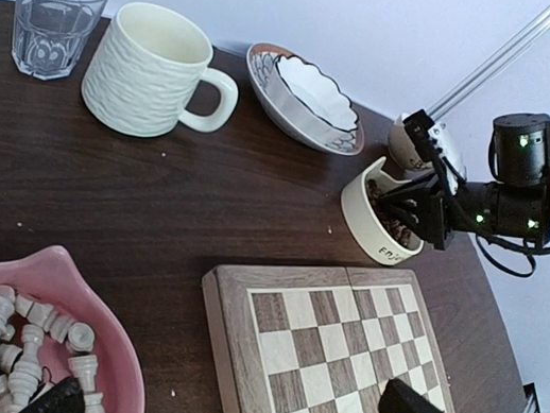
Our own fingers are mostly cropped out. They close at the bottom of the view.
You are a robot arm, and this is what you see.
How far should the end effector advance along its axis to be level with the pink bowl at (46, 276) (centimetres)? About 7.8 cm.
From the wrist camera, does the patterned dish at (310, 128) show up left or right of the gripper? Right.
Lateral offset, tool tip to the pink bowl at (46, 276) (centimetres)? Left by 9.8 cm.
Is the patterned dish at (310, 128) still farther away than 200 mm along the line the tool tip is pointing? Yes.
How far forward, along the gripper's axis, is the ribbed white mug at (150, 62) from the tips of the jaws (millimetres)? About 206 mm.
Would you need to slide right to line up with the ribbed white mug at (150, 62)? No.
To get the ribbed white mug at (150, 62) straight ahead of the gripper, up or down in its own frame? Up.
